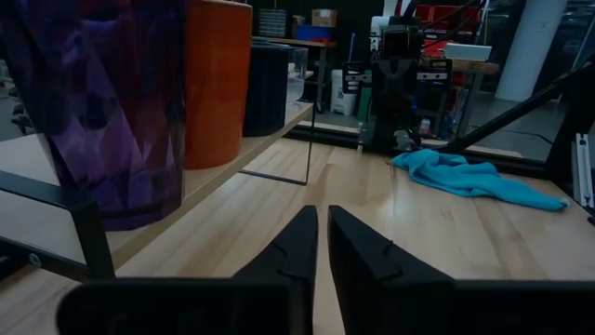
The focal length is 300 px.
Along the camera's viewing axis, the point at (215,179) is 9.0 inches out.
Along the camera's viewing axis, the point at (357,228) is 3.3 inches out.
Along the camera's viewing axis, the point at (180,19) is 6.1 inches out.
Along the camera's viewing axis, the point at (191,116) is 8.7 inches out.
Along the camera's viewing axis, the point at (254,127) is 12.5 inches out.
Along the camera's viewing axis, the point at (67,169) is 5.8 inches out.
